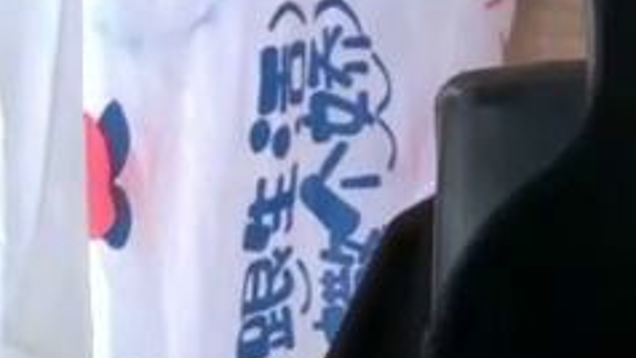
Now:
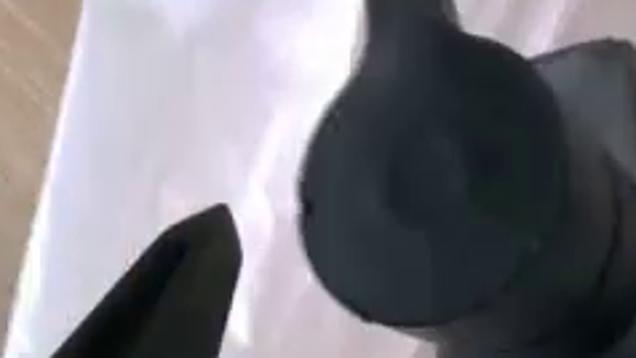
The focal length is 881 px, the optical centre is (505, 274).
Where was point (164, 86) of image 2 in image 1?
out of view
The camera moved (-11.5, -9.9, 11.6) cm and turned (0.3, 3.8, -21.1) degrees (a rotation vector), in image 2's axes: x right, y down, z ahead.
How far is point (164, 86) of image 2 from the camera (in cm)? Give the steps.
Same point in image 1: out of view, so can't triangulate
Depth by eye: about 16.7 cm
